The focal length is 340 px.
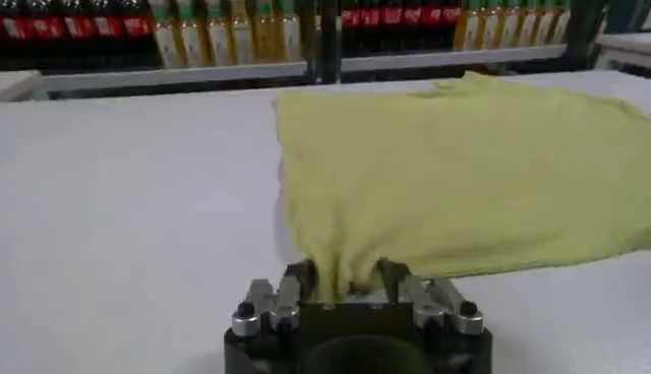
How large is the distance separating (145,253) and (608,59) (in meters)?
1.450

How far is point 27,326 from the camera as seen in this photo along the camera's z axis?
18.0cm

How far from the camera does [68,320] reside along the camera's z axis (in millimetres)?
184

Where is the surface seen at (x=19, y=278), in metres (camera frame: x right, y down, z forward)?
(-0.188, 0.054, 0.205)

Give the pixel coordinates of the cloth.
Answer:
(458, 173)

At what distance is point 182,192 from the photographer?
0.284 metres

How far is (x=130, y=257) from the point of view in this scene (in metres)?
0.223

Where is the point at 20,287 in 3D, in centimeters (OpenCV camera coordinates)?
(-18.3, 5.7, 20.0)

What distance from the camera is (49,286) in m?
0.202

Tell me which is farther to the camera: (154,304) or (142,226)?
(142,226)

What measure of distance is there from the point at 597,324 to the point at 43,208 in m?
0.388

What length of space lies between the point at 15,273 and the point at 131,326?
0.308ft

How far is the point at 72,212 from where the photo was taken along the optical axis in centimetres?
25.7

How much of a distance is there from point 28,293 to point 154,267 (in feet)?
0.222

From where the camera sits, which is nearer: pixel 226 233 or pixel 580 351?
pixel 580 351

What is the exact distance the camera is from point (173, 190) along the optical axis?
0.285 m

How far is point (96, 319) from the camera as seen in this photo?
0.185 metres

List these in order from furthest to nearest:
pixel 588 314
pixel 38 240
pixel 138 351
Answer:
pixel 38 240
pixel 588 314
pixel 138 351
